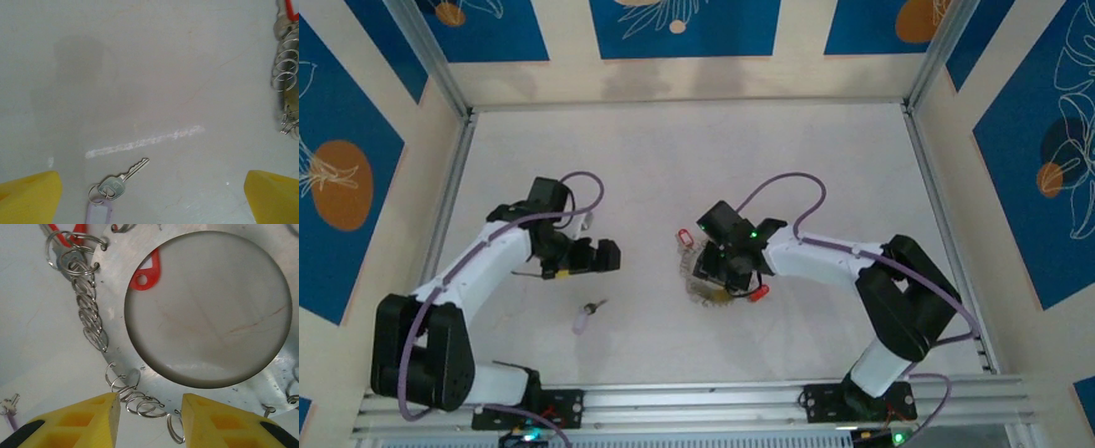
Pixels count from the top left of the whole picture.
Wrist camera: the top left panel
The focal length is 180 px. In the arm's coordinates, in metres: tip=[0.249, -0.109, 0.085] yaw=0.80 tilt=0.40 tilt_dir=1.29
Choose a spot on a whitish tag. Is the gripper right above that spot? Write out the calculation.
Whitish tag: at (98, 215)
Going straight down, the gripper lands at: (123, 132)
Gap right in the image ≈ -0.028 m
Gap up in the image ≈ -0.076 m
Image right, in the arm's axes = (cos(yaw), sin(yaw)) = (cos(0.80), sin(0.80)) = (0.697, 0.717)
Image up, in the arm's axes = (-sin(yaw), cos(yaw)) = (-0.717, 0.697)
Move = gap right · image right + gap up · image up = -0.028 · (0.697, 0.717) + (-0.076) · (-0.717, 0.697) = (0.035, -0.073) m
New position = tip + move = (0.249, -0.109) + (0.035, -0.073) = (0.284, -0.182) m
Length of the move = √(0.035² + (-0.073)²) = 0.081 m
Lined up (within 0.02 m)? 0.081 ≥ 0.02, so no
